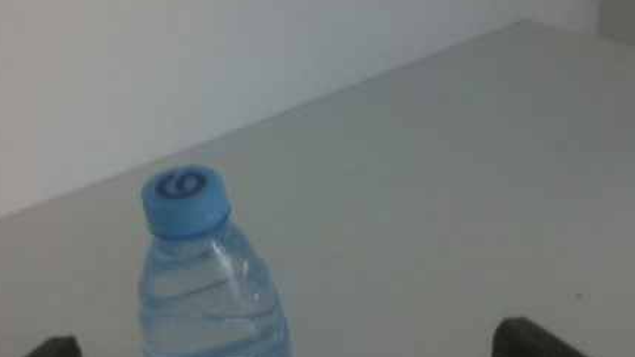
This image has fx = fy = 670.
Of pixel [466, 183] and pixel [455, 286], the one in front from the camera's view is pixel [455, 286].
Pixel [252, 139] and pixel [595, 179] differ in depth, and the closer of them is pixel [595, 179].
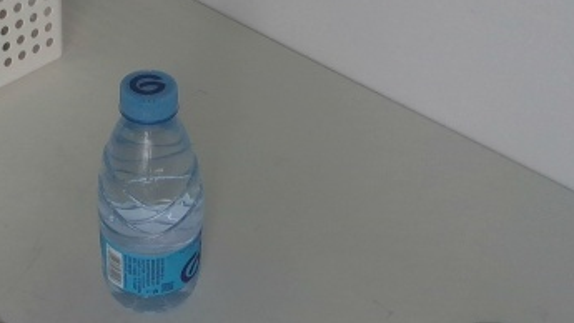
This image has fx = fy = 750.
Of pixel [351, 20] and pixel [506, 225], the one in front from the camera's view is pixel [506, 225].
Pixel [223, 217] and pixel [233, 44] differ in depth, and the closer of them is pixel [223, 217].
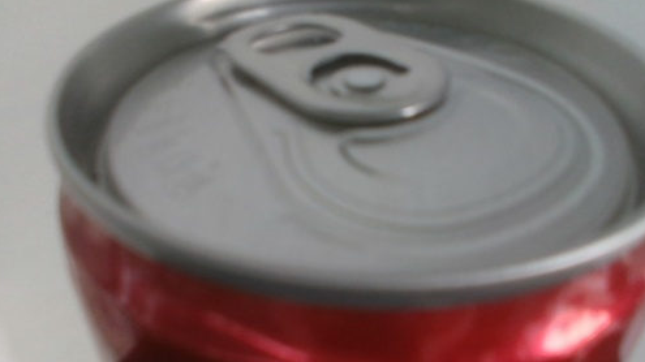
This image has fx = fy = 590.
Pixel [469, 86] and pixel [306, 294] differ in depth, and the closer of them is pixel [306, 294].
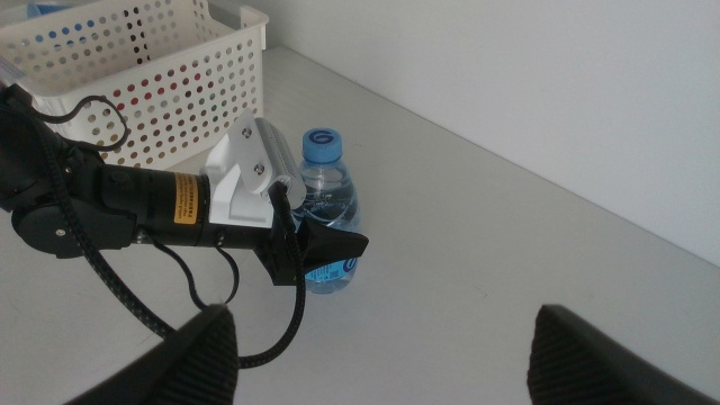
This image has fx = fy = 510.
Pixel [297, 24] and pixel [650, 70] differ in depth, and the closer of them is pixel [650, 70].
